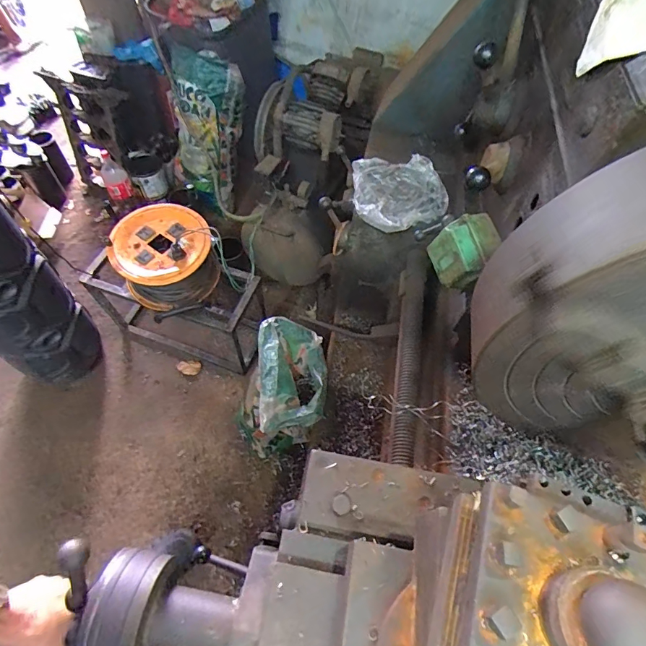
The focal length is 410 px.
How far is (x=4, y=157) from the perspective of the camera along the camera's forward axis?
5.681ft

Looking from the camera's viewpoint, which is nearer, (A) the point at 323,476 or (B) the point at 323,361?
(A) the point at 323,476

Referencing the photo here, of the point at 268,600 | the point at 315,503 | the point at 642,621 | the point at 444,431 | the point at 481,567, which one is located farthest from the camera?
the point at 444,431

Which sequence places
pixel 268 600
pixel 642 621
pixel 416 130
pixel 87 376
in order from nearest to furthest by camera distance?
pixel 642 621 → pixel 268 600 → pixel 416 130 → pixel 87 376

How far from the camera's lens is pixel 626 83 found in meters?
0.428

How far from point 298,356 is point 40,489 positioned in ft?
3.124

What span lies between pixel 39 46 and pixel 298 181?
56.50 inches

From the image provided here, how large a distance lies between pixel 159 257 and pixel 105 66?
0.895 metres

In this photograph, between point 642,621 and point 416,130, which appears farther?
point 416,130

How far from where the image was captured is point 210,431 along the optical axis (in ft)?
4.571

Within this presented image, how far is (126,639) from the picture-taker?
407 millimetres

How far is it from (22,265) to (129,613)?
0.983 meters

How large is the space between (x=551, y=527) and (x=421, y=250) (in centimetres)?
64.0

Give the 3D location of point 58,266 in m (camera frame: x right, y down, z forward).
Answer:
(-0.922, -0.198, 1.427)

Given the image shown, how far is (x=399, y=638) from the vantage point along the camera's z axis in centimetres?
38.2

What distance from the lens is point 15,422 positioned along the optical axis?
4.453 ft

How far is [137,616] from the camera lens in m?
0.413

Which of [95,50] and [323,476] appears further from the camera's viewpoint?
[95,50]

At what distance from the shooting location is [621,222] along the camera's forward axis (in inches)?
12.47

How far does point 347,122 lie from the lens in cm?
143.0

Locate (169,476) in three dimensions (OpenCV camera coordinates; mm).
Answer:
(-489, 489, 1303)

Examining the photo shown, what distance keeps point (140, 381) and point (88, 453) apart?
272 mm

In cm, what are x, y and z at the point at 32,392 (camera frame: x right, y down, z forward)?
(-98.3, 23.6, 138.1)
